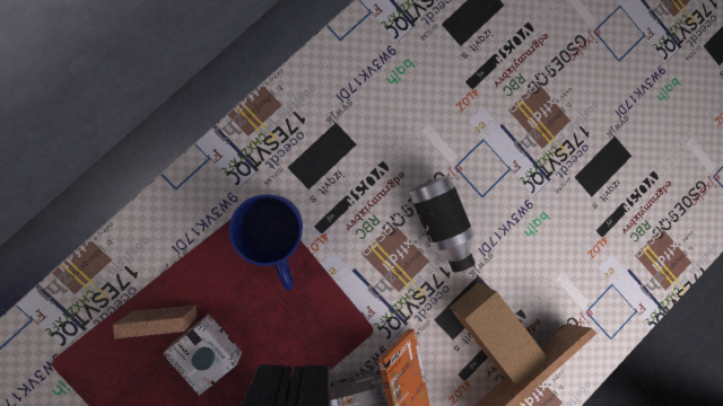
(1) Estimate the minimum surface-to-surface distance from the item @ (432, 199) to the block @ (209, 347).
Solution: 10 inches
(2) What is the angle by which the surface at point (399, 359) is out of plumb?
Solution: 39 degrees
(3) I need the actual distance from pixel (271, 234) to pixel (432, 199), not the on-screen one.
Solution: 8 inches
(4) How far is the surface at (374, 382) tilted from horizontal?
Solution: 89 degrees
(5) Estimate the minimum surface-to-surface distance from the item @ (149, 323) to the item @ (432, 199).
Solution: 11 inches
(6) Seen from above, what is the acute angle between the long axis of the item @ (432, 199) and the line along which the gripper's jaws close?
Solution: 65 degrees
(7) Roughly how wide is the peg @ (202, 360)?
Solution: 1 inch
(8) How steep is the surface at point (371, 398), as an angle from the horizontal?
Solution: 0 degrees
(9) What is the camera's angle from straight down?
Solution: 8 degrees
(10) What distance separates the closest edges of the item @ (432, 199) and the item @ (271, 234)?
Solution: 5 inches
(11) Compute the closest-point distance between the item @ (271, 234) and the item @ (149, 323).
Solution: 4 inches
